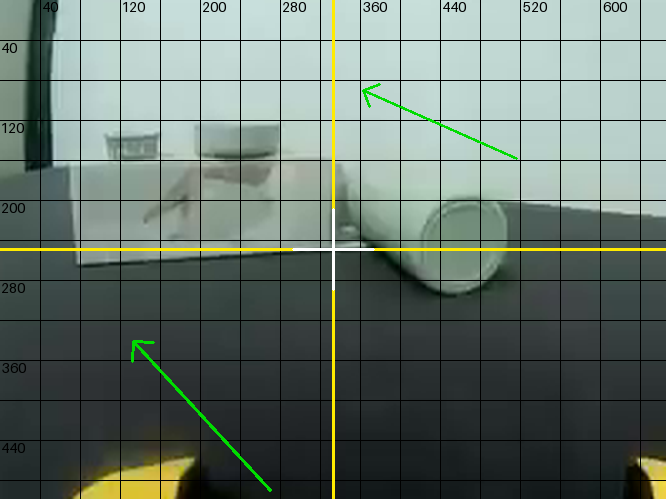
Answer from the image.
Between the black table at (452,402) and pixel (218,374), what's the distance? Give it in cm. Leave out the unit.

8.8

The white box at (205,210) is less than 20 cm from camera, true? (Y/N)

N

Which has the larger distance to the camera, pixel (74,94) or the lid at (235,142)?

pixel (74,94)

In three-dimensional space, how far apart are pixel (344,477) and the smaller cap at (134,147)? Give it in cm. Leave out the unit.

25.9

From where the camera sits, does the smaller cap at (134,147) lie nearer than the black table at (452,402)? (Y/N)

N

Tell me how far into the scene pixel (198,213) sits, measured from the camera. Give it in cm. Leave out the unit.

34.2

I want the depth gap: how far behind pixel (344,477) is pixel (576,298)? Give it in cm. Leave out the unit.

13.6

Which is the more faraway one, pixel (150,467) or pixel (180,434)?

pixel (180,434)

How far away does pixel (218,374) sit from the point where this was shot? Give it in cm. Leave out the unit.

19.8

